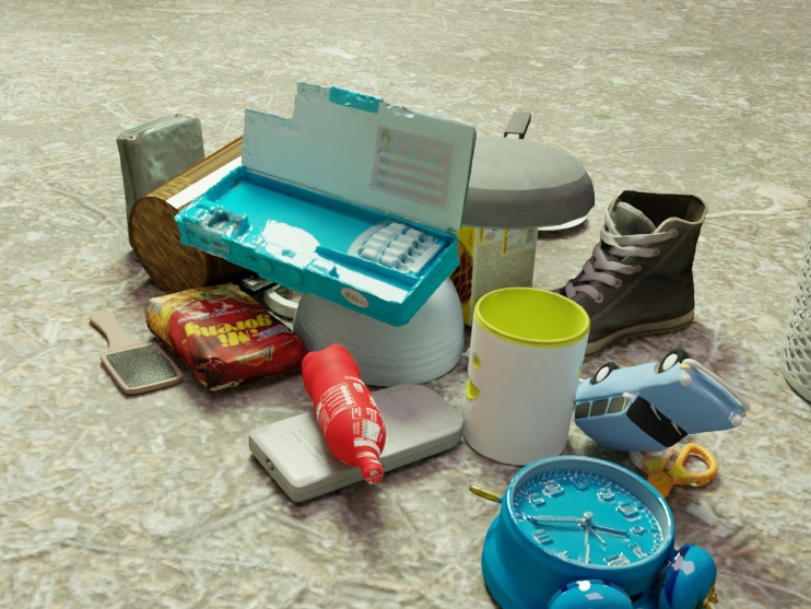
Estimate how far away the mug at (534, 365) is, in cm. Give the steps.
Opposite edges: (535, 288), (514, 465)
True span across the line of sight ~ 13.1 cm
Span in pixels = sqrt((535 - 514)**2 + (465 - 288)**2) = 178 px
Focal length ~ 1000 px
Depth = focal length * true span / span in pixels = 1000 * 13.1 / 178 = 73.6 cm
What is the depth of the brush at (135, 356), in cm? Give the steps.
Opposite edges: (90, 313), (160, 389)
True span across the line of sight ~ 8.5 cm
Span in pixels = sqrt((160 - 90)**2 + (389 - 313)**2) = 103 px
Depth = focal length * true span / span in pixels = 1000 * 8.5 / 103 = 82.5 cm
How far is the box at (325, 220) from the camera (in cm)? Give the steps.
Opposite edges: (211, 186), (451, 273)
True span across the line of sight ~ 20.9 cm
Span in pixels = sqrt((451 - 211)**2 + (273 - 186)**2) = 255 px
Depth = focal length * true span / span in pixels = 1000 * 20.9 / 255 = 82.0 cm
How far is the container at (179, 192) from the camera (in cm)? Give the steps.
Opposite edges: (234, 139), (233, 279)
True span across the line of sight ~ 13.4 cm
Span in pixels = sqrt((234 - 233)**2 + (279 - 139)**2) = 140 px
Depth = focal length * true span / span in pixels = 1000 * 13.4 / 140 = 95.7 cm
